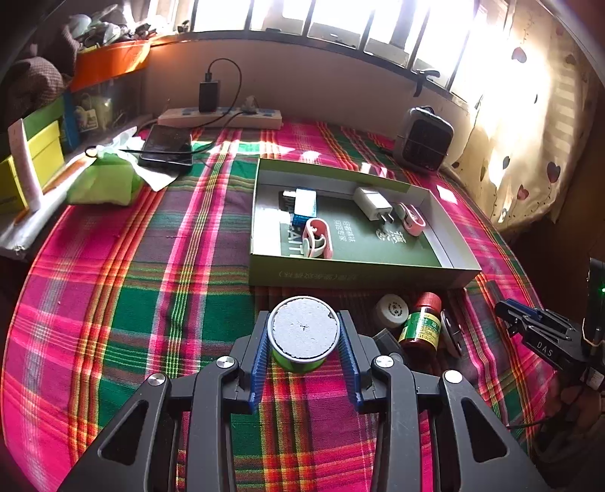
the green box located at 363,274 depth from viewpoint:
7.0 in
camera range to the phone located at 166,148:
10.1 in
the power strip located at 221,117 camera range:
14.5 in
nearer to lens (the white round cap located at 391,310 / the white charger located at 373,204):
the white round cap
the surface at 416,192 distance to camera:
11.6 in
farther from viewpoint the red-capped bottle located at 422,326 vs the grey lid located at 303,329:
the red-capped bottle
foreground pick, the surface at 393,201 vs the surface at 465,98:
the surface at 393,201
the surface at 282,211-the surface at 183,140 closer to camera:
the surface at 282,211
